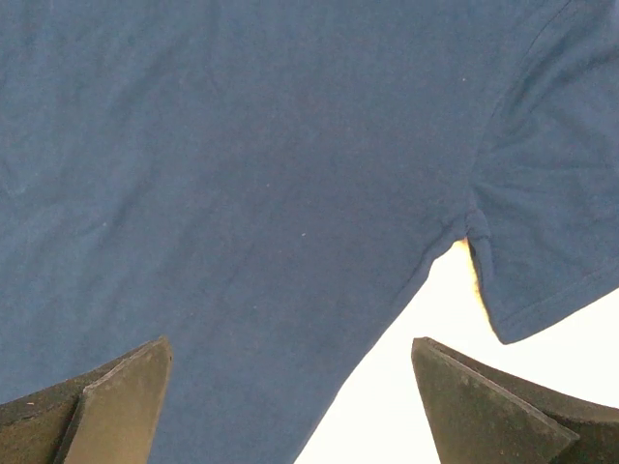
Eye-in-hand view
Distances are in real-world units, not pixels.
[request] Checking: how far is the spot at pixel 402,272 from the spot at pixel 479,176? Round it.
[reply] 3 inches
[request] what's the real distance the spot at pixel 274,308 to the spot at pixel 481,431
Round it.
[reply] 8 inches
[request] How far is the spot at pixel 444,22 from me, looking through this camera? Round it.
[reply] 11 inches
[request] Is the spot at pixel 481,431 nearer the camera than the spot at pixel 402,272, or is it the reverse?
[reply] The spot at pixel 481,431
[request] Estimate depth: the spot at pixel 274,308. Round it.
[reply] 11 inches
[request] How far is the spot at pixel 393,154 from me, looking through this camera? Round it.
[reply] 11 inches
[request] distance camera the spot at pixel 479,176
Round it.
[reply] 11 inches
